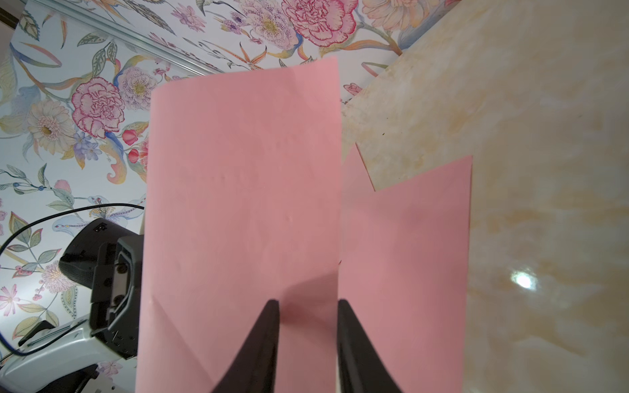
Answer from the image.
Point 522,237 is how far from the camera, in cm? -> Around 12.9 centimetres.
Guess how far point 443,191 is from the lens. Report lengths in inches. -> Around 7.5 inches.
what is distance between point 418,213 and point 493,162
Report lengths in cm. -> Around 7.0 centimetres.
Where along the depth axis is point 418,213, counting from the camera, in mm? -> Around 212 millimetres.
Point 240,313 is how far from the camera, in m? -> Around 0.095 metres.
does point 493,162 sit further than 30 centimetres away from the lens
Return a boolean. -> False
